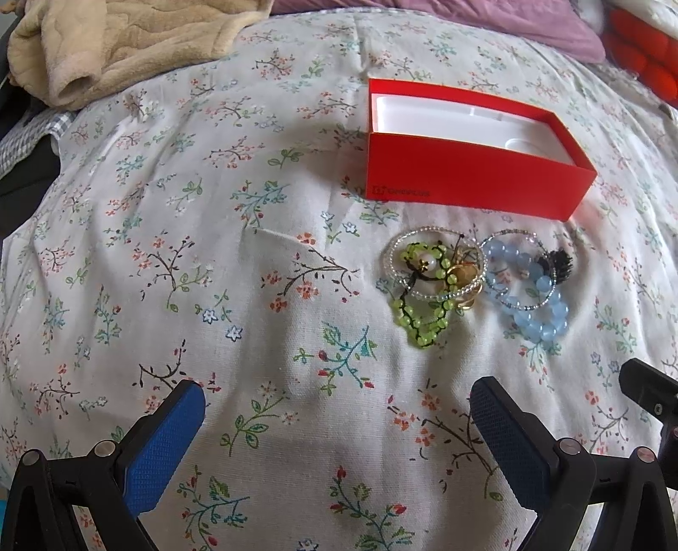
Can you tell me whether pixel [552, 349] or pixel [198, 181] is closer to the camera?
That would be pixel [552, 349].
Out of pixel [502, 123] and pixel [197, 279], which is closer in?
Pixel [197, 279] is closest.
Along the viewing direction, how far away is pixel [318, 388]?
The depth is 5.9 inches.
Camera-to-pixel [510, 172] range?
6.9 inches.
